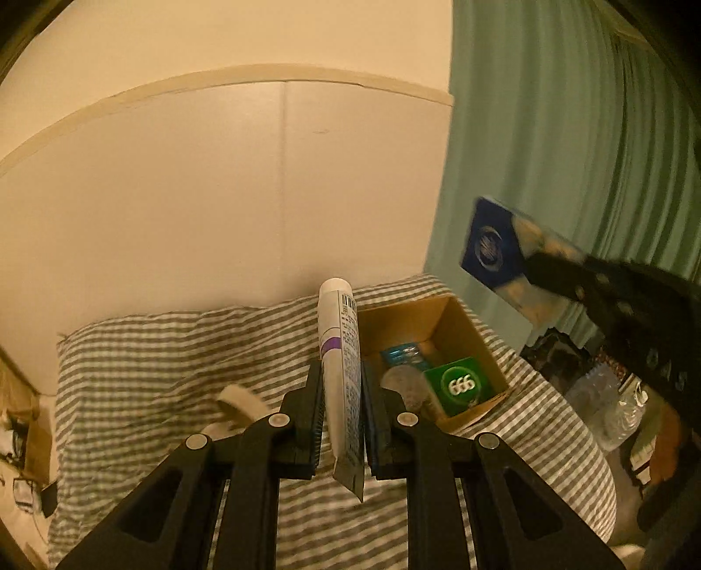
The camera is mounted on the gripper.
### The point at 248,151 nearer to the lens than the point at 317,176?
yes

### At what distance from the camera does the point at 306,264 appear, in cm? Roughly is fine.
49

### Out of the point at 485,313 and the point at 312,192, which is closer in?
point at 312,192

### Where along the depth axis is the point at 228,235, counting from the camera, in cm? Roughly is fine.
40

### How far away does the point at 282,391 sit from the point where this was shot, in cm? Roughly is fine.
40

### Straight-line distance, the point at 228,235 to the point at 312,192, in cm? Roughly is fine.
15

